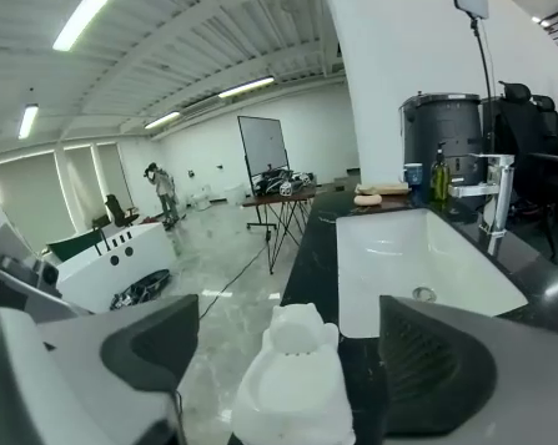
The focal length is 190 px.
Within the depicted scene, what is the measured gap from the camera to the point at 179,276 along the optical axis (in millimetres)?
2217

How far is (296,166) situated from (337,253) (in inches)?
179.54

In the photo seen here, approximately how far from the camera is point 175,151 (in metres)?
5.243

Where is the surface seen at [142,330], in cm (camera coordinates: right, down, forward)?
(-4.5, 3.7, 5.1)

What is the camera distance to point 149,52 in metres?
1.763

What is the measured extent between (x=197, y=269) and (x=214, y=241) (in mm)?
818

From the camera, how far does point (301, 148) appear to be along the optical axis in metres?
4.512

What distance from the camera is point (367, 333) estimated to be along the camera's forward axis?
21.0cm

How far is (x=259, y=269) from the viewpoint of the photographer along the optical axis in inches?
82.10

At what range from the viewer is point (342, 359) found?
0.612ft

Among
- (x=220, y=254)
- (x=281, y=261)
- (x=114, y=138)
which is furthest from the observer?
(x=114, y=138)

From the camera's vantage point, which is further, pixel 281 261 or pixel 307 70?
pixel 307 70

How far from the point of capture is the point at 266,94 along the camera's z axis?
4.005m

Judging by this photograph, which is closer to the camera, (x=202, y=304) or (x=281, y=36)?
(x=202, y=304)

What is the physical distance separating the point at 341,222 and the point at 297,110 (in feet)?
15.092

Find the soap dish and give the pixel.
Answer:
(292, 393)

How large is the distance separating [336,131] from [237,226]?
128.05 inches

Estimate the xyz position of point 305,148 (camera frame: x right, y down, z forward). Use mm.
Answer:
(659, -1852, 4495)
